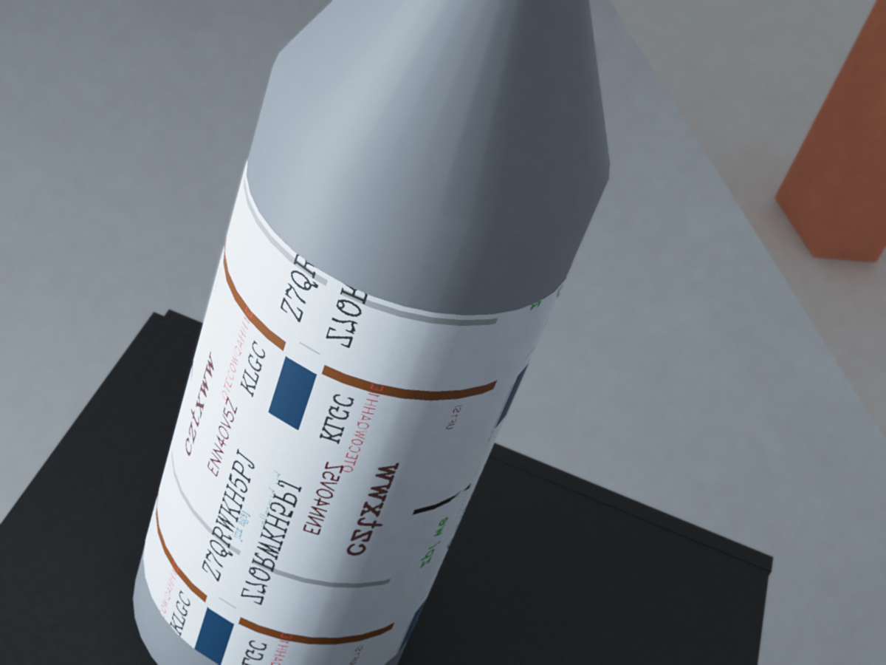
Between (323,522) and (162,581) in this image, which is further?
(162,581)

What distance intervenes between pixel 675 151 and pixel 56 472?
3.183 ft

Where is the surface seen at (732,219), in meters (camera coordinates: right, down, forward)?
(0.228, -0.089, 1.271)

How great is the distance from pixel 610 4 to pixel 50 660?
122.0 centimetres

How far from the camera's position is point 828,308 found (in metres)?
2.426

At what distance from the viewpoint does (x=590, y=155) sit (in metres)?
0.304

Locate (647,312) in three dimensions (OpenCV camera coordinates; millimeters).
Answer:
(144, -14, 1138)

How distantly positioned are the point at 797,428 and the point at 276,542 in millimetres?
790

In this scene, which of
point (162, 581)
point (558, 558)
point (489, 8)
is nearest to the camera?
point (489, 8)

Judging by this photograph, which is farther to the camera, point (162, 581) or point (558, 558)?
point (558, 558)

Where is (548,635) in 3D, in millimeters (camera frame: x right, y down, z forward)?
(28, 80, 428)

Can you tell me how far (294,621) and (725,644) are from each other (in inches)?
5.63

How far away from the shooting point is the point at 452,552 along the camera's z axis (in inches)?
17.36

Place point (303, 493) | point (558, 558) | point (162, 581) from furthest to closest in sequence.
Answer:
point (558, 558) > point (162, 581) > point (303, 493)

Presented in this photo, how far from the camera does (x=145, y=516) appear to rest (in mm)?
418

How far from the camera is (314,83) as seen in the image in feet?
0.970

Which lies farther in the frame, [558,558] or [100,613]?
[558,558]

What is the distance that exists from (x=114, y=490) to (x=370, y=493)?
0.114 meters

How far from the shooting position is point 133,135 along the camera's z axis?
3.664 ft

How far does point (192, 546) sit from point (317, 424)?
0.183 ft

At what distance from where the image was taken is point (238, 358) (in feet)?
1.071

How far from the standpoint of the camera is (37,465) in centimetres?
85.9

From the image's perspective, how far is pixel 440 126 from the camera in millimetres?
286
